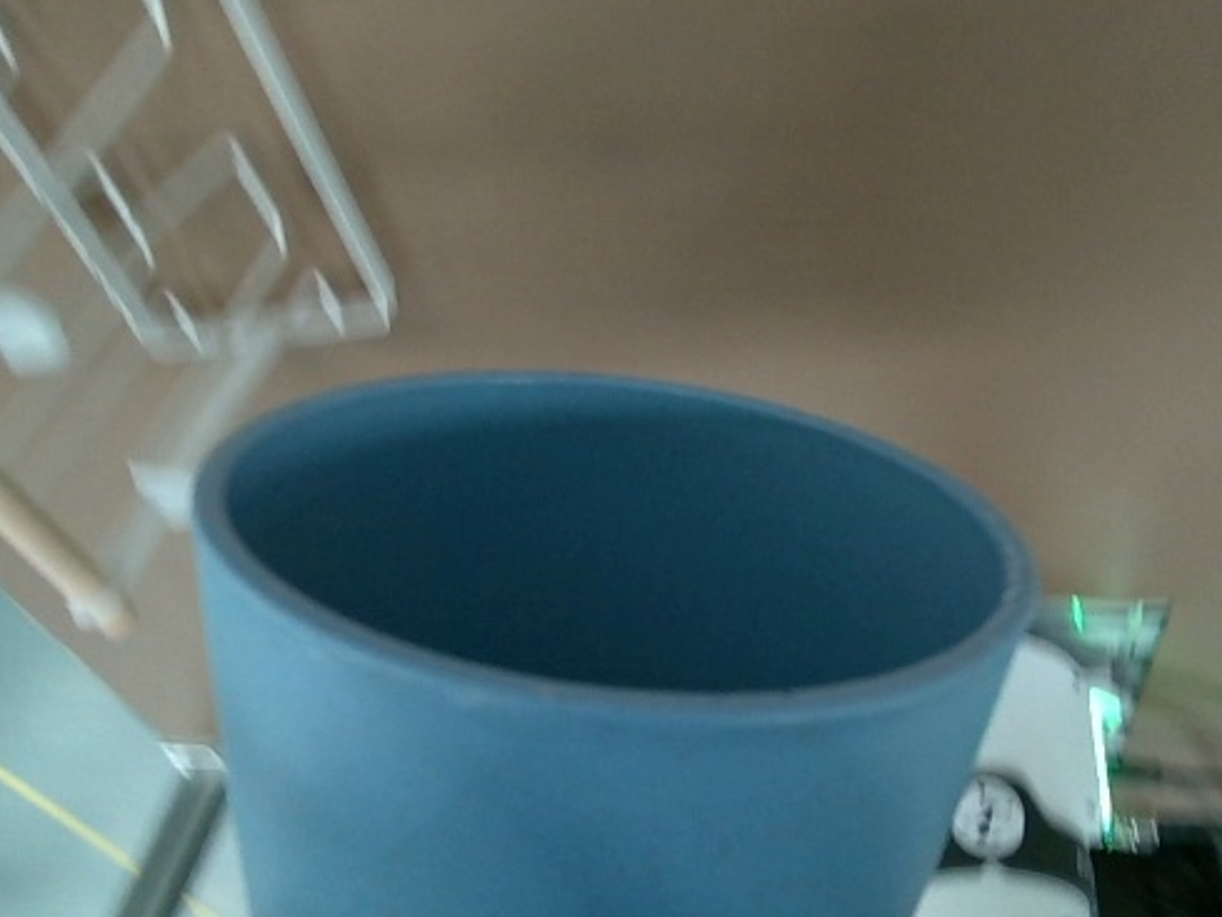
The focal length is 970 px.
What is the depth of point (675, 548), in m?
0.138
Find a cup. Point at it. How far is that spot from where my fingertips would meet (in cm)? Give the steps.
Where the fingertips would meet: pixel (586, 904), depth ≈ 16.4 cm
Cup: pixel (591, 753), depth ≈ 6.7 cm
Forward = object depth − fingertip depth = 6.7 − 16.4 = -9.7 cm
Right of the fingertips ≈ 0.6 cm
Down from the fingertips ≈ -4.7 cm
Distance = √(forward² + right² + down²) = √((-9.7)² + 0.6² + (-4.7)²) = 10.8 cm
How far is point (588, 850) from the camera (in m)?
0.072
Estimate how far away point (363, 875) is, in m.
0.079
